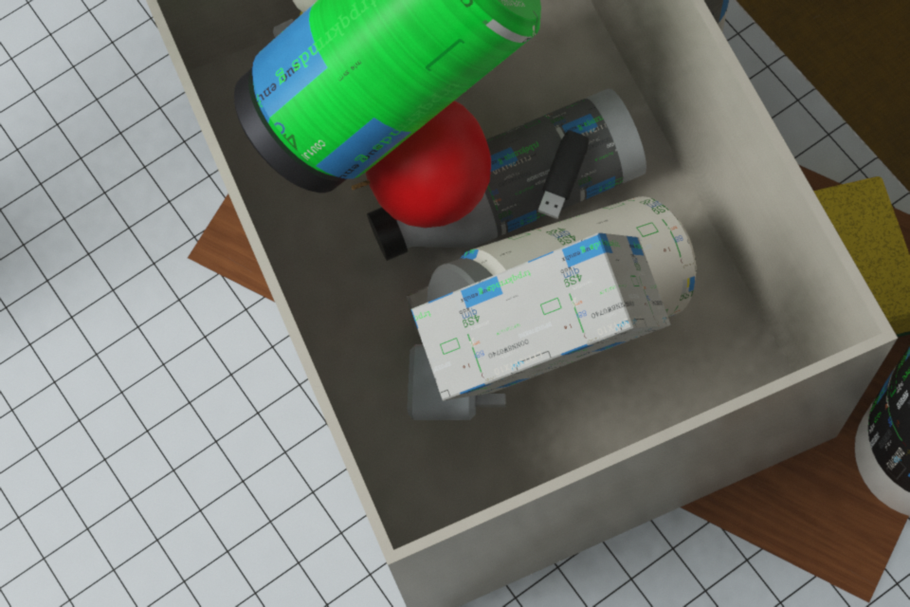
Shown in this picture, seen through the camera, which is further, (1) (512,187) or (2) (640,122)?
(2) (640,122)

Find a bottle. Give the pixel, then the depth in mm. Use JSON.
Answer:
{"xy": [529, 173], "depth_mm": 931}

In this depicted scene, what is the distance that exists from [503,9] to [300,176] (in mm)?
139

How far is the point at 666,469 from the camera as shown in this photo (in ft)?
2.66

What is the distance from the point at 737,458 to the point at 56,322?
40.8 cm

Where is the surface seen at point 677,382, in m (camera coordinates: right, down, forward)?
(0.127, 0.045, 0.939)

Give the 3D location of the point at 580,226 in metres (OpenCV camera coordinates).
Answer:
(0.067, -0.041, 0.871)

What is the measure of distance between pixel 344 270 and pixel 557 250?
260 mm

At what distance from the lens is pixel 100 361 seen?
96.5cm

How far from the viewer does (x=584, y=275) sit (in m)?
0.73

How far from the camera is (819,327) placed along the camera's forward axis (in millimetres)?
857

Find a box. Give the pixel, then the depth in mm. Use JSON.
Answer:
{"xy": [540, 316], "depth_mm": 742}

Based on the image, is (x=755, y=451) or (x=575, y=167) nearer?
(x=755, y=451)

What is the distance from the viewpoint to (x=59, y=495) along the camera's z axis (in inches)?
36.92

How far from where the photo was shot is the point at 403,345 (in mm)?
955

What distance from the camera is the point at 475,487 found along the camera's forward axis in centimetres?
92.3

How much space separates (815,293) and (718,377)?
115 millimetres

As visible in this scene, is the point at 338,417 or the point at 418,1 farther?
the point at 338,417

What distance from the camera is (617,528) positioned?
0.90m
